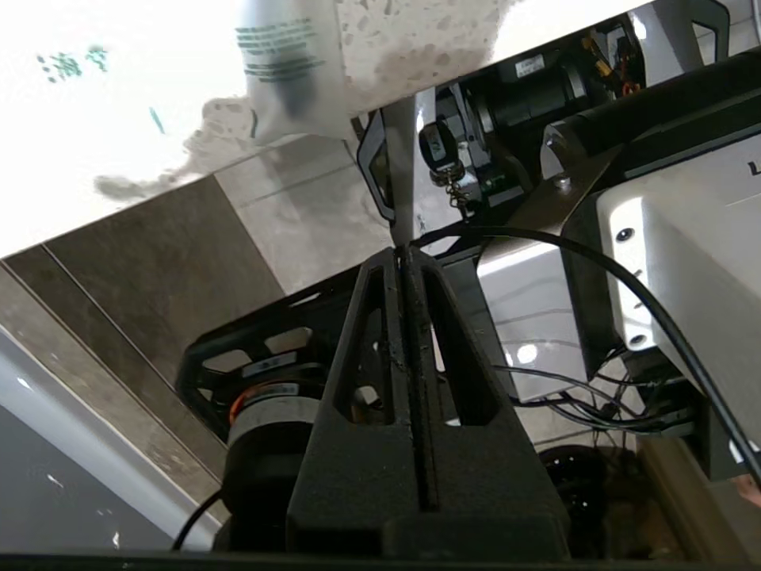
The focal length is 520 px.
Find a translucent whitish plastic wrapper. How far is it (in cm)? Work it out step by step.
Pixel: (288, 30)
Edge pixels: (245, 74), (342, 64)
Size in the image = √((342 - 245)² + (74 - 64)²) = 98 px
Real size ≈ 3.3 cm
Distance from the camera = focal length · real size / size in the image = 520 · 3.3 / 98 = 17.5 cm
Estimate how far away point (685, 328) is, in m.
0.303
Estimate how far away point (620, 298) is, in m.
0.339
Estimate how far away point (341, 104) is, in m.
0.176
